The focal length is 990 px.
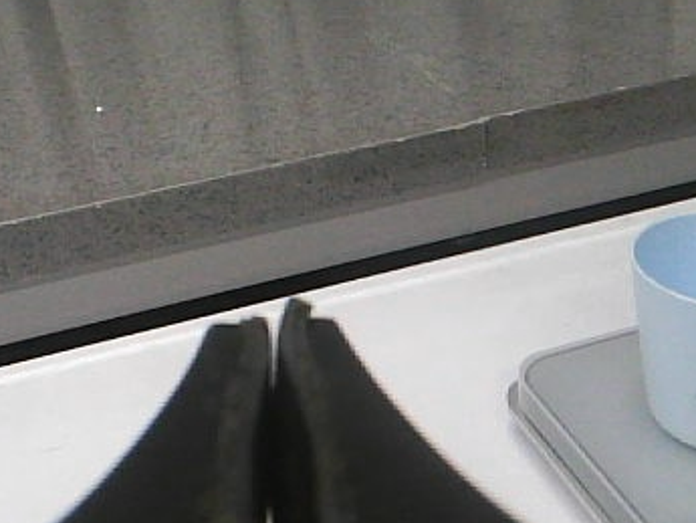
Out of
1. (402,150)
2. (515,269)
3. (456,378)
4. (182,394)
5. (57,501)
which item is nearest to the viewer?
(182,394)

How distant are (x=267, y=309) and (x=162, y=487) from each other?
1.832 ft

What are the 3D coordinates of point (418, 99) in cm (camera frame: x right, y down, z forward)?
(4.8, -10.8, 66.4)

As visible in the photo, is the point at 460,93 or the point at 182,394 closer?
the point at 182,394

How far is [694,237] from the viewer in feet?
1.479

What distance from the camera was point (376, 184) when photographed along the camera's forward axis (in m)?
0.623

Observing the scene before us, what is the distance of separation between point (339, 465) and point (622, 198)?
656mm

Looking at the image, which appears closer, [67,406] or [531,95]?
[67,406]

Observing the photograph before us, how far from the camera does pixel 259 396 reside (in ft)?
0.337

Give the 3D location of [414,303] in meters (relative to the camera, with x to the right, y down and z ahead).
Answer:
(0.041, 0.026, 0.630)

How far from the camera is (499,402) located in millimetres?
546

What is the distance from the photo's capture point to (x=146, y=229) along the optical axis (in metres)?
0.589

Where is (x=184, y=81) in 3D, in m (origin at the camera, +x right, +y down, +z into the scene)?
(-0.124, -0.136, 0.737)

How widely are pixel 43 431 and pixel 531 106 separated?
35.6 centimetres

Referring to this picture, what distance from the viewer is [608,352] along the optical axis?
515 mm

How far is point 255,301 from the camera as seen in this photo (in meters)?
0.650

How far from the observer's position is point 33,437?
0.547 metres

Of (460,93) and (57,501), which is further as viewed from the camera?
(460,93)

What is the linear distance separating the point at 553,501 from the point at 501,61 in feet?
1.116

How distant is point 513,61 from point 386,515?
0.660 m

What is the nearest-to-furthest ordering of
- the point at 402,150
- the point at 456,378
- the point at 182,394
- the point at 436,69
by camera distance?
the point at 182,394, the point at 456,378, the point at 402,150, the point at 436,69

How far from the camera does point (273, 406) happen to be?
113 mm

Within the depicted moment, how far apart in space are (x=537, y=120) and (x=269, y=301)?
0.683 feet
